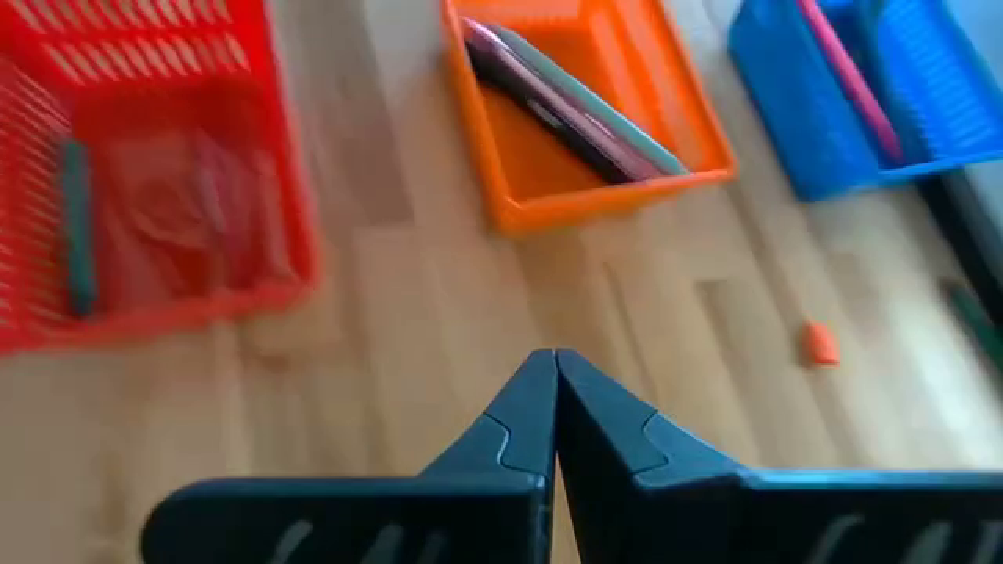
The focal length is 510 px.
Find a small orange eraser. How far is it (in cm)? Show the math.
Pixel: (820, 342)
Opposite edges: (821, 325), (821, 364)
Apparent size = 364 - 325 = 39 px
Real size ~ 2.1 cm
Distance = focal length * real size / apparent size = 510 * 2.1 / 39 = 27.5 cm
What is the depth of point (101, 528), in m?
0.18
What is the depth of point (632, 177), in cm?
26.4
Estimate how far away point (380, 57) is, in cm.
27.5
